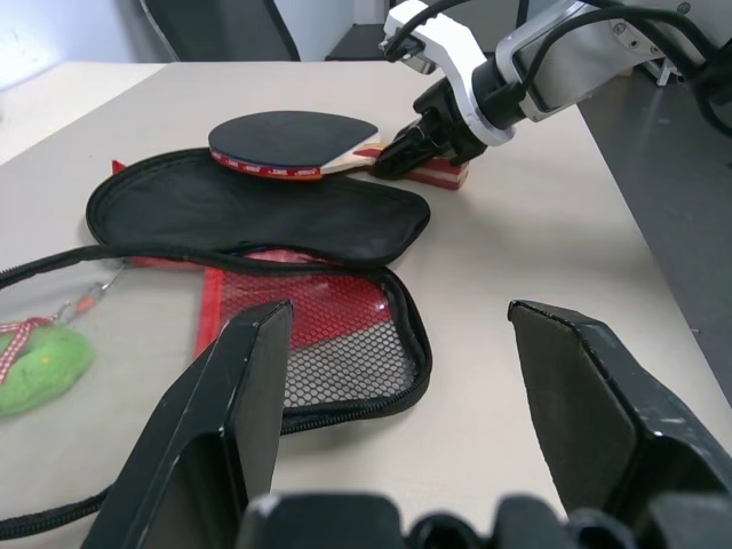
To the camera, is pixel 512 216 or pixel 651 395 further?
pixel 512 216

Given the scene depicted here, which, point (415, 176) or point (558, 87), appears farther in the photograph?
point (415, 176)

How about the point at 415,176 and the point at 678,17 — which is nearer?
the point at 678,17

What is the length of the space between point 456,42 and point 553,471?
0.966ft

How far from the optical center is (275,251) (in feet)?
0.992

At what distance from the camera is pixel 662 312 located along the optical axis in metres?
0.259

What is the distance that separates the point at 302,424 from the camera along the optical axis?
20.7cm

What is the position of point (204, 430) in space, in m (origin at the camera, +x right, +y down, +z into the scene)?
(-0.021, 0.020, 0.060)

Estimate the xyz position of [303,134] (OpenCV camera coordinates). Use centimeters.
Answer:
(-5.8, -13.6, 42.5)

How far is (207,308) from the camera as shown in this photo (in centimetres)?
27.2

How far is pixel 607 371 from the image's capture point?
0.067m

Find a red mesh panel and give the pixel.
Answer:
(333, 342)

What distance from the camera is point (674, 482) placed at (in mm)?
60

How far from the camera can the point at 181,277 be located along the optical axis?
29.9cm

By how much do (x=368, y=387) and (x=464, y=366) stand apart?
0.052 metres

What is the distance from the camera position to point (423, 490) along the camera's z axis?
18.8cm

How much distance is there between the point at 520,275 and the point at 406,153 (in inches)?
5.49

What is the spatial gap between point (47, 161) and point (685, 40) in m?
0.537
